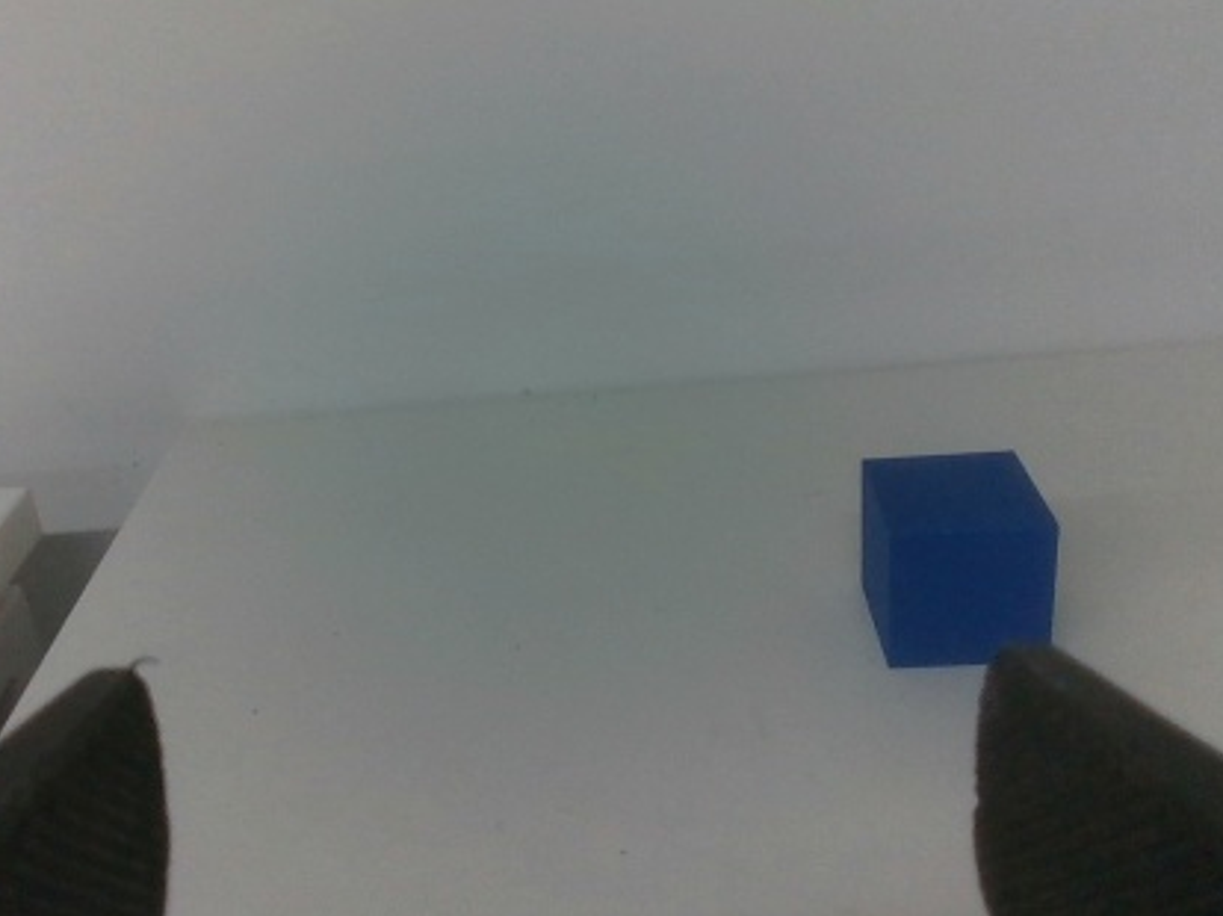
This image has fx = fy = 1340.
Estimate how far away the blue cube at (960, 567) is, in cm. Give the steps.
True size ~ 6.6 cm
Edge pixels: (960, 456), (960, 663)
Size in pixels = 663 - 456 = 207 px
Depth = focal length * true size / size in pixels = 1340 * 6.6 / 207 = 42.7 cm
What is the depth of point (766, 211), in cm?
60.1
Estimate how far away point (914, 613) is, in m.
0.41
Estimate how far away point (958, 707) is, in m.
0.41
